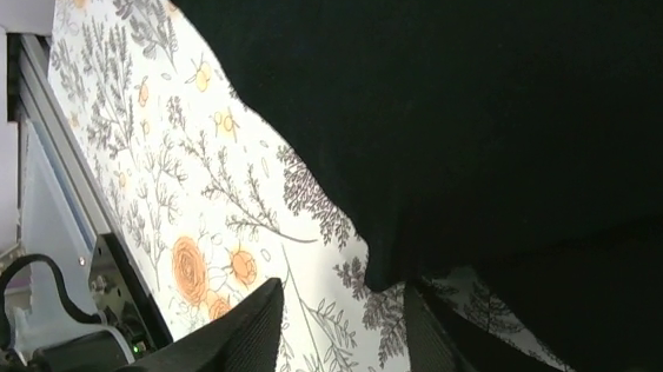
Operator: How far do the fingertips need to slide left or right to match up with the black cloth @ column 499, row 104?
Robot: right: 3.8 cm
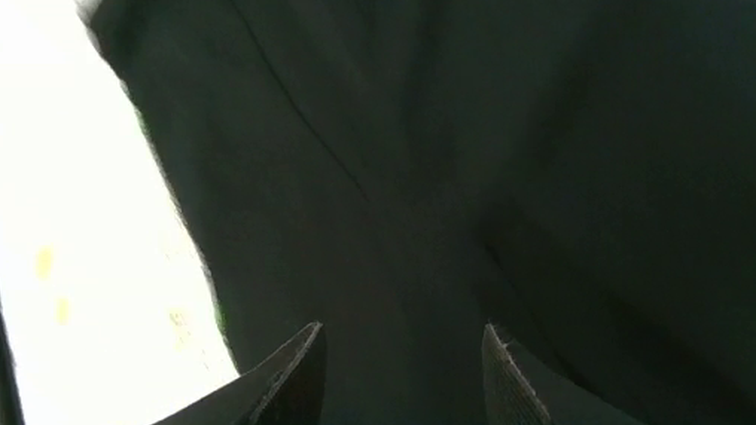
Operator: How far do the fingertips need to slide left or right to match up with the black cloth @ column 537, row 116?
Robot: right: 4.6 cm
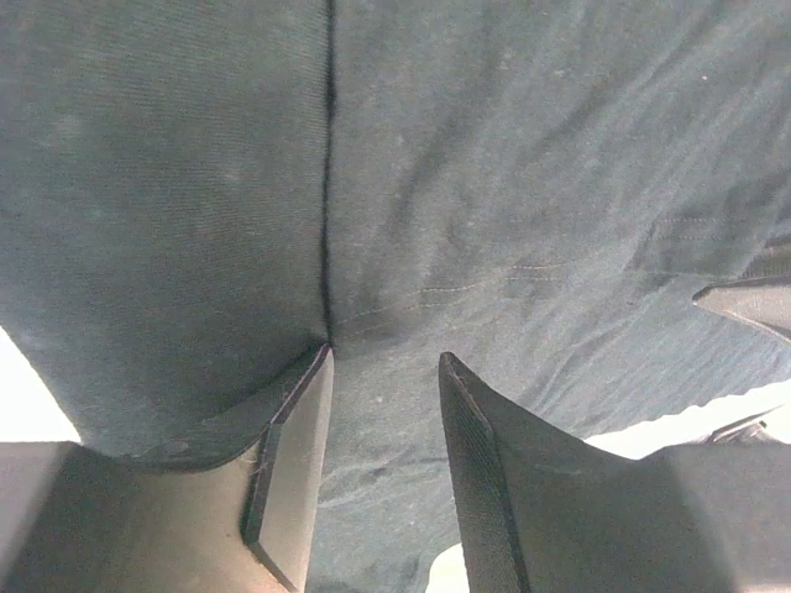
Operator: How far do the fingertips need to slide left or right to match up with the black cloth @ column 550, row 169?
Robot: right: 4.8 cm
